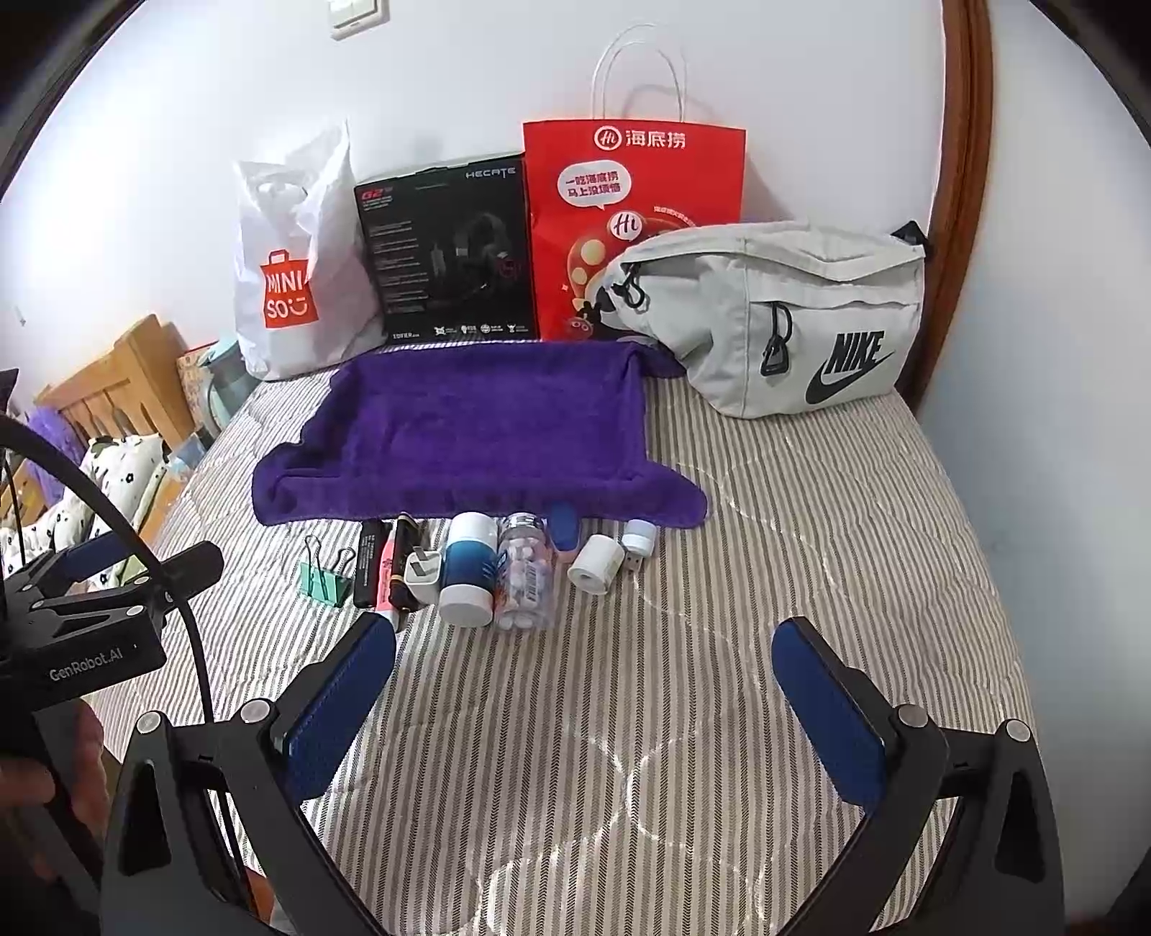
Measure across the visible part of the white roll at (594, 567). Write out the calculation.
True span ≈ 4.1 cm
Opposite edges: (582, 590), (610, 538)
Span in pixels = sqrt((610 - 582)^2 + (590 - 538)^2) = 59 px
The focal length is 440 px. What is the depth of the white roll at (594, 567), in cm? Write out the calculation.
Depth = focal length * true span / span in pixels = 440 * 4.1 / 59 = 30.6 cm
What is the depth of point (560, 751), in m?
0.226
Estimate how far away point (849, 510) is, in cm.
33.8
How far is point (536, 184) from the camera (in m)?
0.375
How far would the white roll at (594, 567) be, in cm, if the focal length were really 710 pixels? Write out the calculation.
Depth = focal length * true span / span in pixels = 710 * 4.1 / 59 = 49.3 cm
